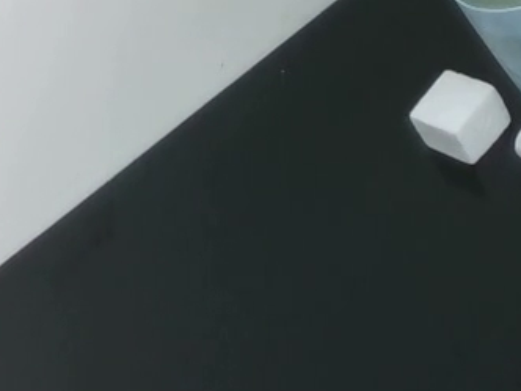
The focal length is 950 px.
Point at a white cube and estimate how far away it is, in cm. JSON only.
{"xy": [460, 115], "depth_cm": 48.2}
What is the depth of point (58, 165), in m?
0.629
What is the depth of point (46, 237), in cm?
64.2
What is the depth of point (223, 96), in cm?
64.9
